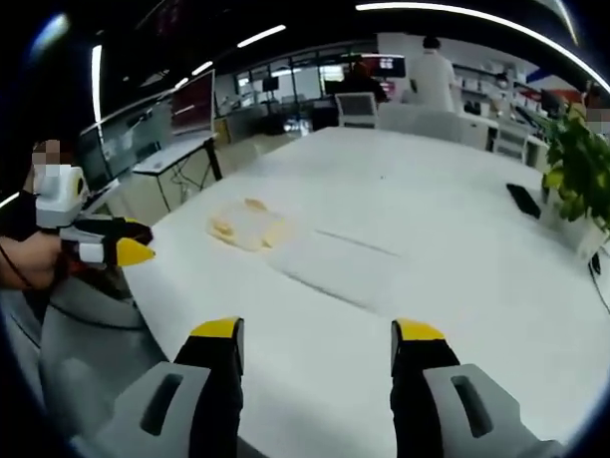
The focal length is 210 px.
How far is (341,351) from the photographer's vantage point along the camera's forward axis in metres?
0.206

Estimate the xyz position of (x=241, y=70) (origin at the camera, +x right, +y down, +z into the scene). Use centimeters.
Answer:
(-170.8, -413.1, 421.0)

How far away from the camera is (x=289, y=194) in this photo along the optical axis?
50.9 cm

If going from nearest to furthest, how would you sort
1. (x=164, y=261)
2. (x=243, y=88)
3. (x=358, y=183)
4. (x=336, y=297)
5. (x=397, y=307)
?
(x=397, y=307) < (x=336, y=297) < (x=164, y=261) < (x=358, y=183) < (x=243, y=88)

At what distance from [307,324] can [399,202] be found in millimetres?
322

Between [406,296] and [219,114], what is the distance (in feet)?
18.467

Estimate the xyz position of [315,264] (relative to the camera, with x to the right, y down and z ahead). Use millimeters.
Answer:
(16, 54, 318)

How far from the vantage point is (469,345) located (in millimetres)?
166

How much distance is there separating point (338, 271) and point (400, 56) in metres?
3.603

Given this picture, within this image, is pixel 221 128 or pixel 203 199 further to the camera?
pixel 221 128

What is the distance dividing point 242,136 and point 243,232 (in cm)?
494.0

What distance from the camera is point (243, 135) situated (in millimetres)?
4579

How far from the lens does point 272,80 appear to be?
4071mm

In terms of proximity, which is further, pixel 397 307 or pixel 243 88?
pixel 243 88

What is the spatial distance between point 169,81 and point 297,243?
20.642 ft

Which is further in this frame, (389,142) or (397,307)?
(389,142)

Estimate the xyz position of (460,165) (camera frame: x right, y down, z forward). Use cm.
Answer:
(53.3, -22.1, 55.9)

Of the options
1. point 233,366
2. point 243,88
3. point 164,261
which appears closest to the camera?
point 233,366

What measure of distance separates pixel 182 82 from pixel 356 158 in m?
5.746

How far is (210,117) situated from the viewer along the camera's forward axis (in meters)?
0.592

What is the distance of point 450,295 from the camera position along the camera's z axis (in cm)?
22.9

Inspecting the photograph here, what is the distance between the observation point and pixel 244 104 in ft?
14.720

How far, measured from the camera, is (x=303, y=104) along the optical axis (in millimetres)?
4366
